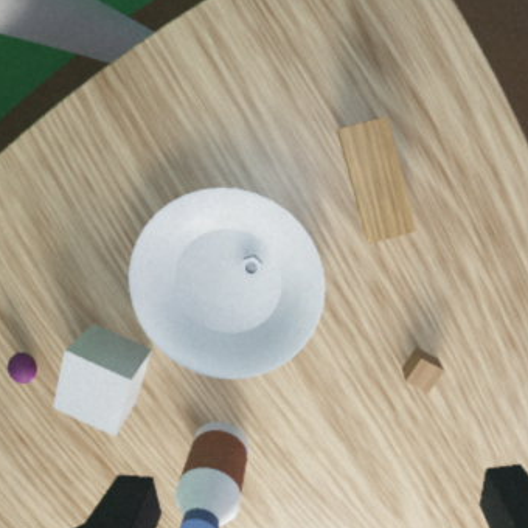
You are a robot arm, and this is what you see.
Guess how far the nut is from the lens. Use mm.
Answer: ~408 mm
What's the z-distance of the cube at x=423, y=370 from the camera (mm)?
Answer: ~424 mm
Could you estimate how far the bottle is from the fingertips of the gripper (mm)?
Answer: ~302 mm
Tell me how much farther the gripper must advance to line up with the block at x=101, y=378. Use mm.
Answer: ~256 mm
